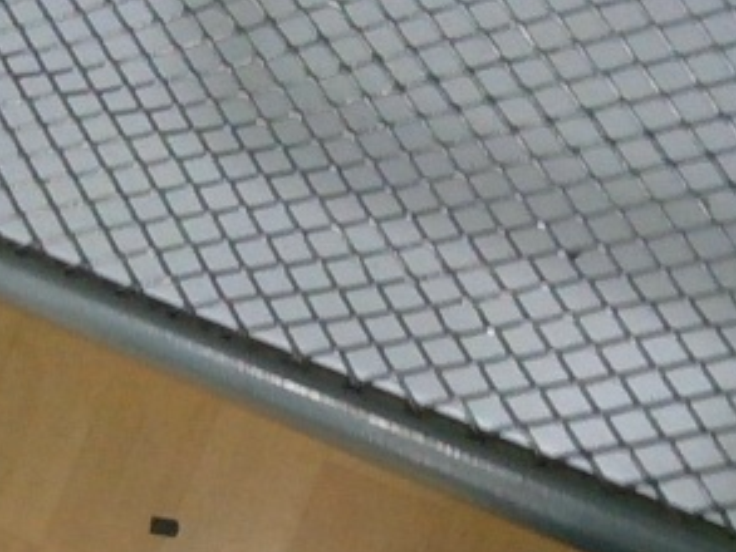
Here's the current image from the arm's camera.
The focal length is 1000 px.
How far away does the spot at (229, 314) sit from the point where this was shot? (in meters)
That's 0.155 m.
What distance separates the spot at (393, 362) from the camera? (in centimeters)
Around 14.8 cm.
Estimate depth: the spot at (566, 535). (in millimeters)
It's roughly 133 mm from the lens.
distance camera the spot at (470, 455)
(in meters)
It's 0.141 m away.
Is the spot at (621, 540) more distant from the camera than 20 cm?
no
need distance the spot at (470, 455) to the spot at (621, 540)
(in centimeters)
Just about 2.4 cm.
